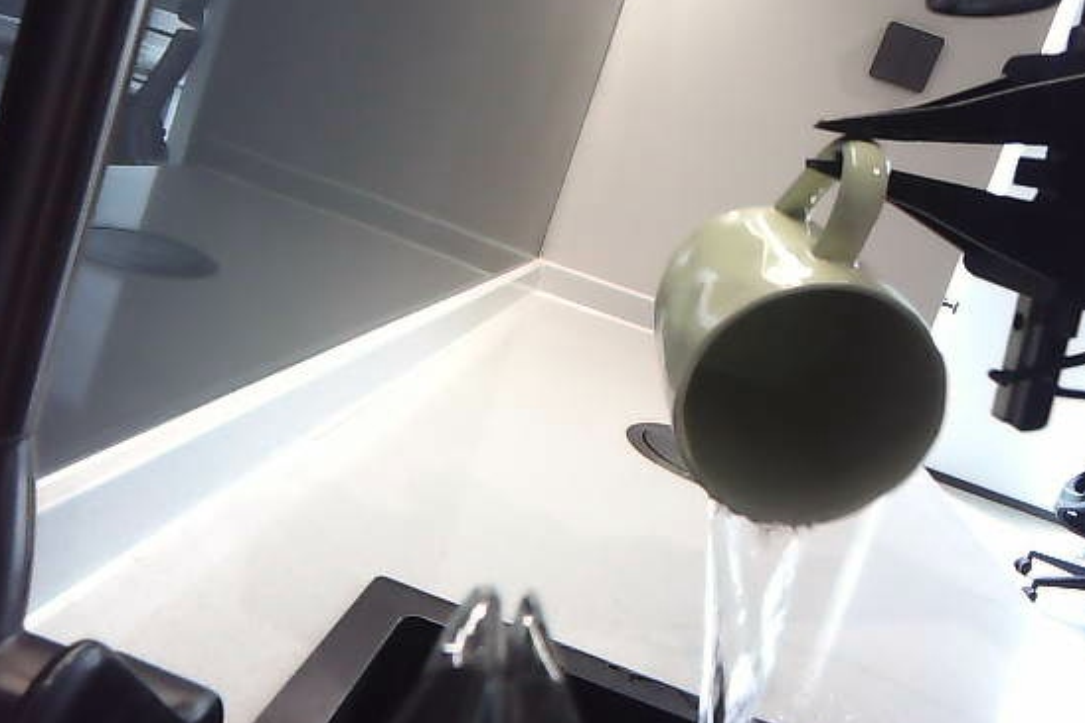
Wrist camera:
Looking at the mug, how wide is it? about 87 millimeters
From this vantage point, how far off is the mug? about 358 millimeters
